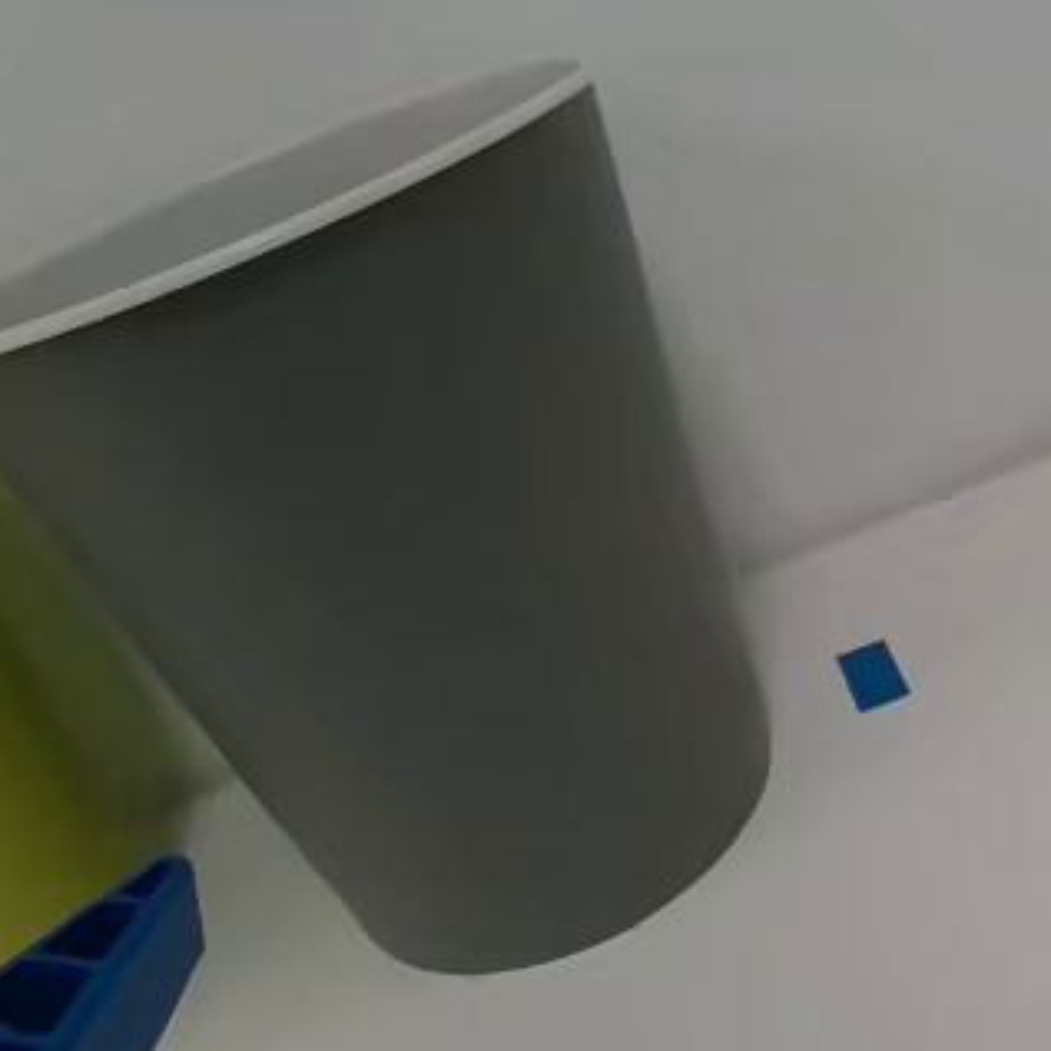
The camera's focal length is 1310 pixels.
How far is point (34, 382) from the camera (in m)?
0.285
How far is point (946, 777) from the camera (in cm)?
40.6
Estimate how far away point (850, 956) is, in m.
0.355
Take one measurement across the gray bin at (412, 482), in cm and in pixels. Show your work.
Actual size ≈ 28.4 cm
Edges: (226, 176), (586, 941)
Apparent size = √((586 − 226)² + (941 − 176)²) = 845 px
